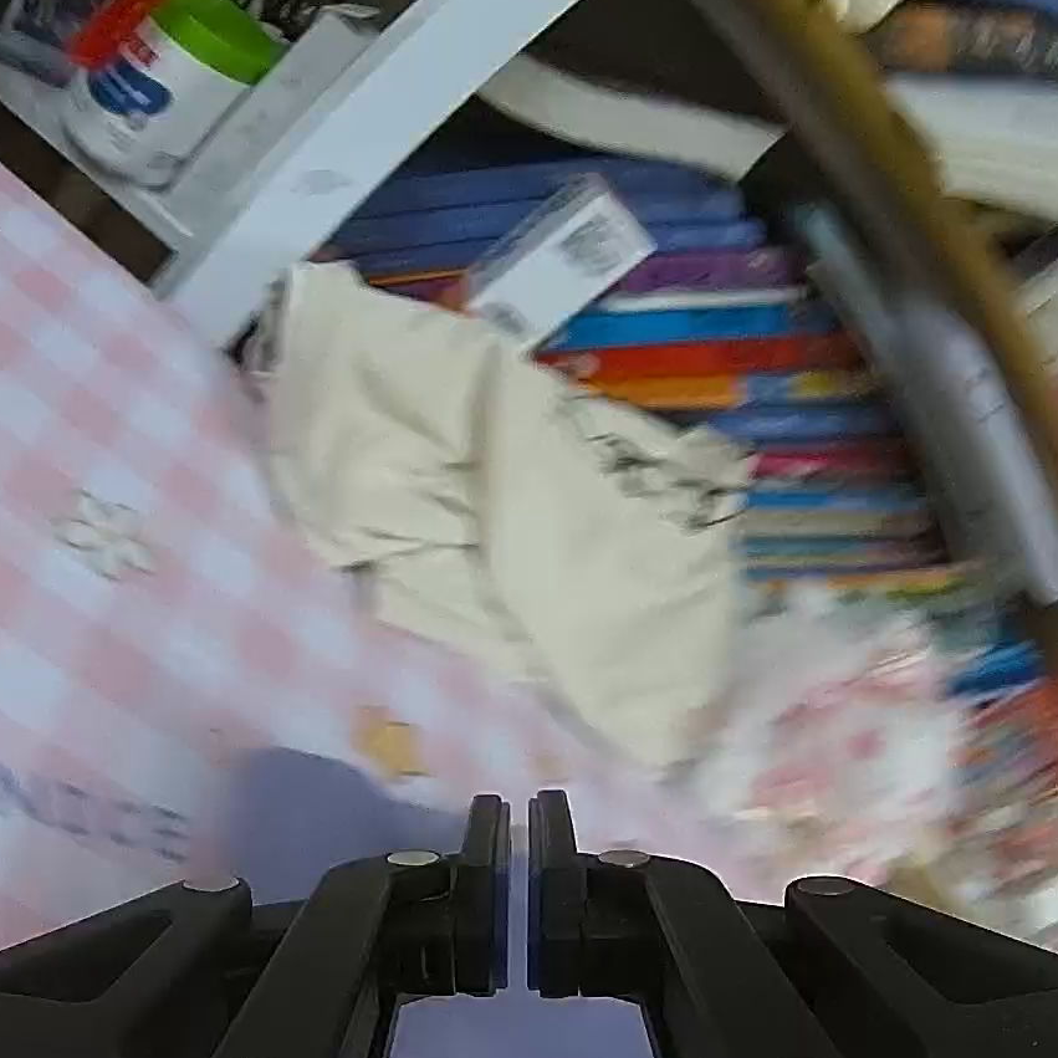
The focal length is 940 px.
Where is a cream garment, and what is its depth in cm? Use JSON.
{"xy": [525, 522], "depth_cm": 46.6}
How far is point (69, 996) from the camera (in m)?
0.072
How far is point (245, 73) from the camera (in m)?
0.417
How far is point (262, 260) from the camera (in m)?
0.407
